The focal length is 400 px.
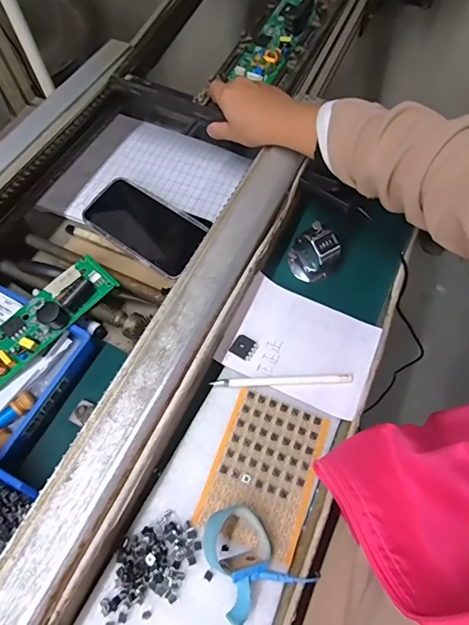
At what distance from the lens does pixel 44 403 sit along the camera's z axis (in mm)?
422

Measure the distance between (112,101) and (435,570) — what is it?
1.963 ft

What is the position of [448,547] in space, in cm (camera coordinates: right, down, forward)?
(11.6, 12.8, 22.1)

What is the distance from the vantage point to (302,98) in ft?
1.654

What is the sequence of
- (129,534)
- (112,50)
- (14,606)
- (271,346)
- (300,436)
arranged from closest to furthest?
(14,606), (129,534), (300,436), (271,346), (112,50)

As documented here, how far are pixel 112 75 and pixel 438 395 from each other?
1.003m

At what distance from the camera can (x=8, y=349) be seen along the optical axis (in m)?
0.420

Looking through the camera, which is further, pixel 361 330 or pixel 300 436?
pixel 361 330

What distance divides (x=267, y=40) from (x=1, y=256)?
18.00 inches

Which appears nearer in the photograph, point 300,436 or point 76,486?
point 76,486

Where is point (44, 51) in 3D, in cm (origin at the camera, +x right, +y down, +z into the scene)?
(-44.6, -61.2, 92.8)

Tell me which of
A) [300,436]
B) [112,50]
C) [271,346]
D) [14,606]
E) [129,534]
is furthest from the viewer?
[112,50]

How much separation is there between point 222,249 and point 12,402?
26.6cm

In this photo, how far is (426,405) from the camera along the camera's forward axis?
105.2 cm

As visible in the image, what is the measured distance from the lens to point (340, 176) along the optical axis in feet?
1.275

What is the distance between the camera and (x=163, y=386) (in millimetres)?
329

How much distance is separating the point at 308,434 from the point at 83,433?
194 mm

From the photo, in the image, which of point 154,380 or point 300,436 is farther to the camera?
point 300,436

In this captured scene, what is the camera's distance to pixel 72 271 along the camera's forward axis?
0.459 meters

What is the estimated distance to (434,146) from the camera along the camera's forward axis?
30.8 cm

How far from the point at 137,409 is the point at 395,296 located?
279mm

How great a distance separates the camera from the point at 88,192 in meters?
0.562

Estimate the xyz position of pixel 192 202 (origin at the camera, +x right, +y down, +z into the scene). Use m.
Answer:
(-0.058, -0.153, 0.555)
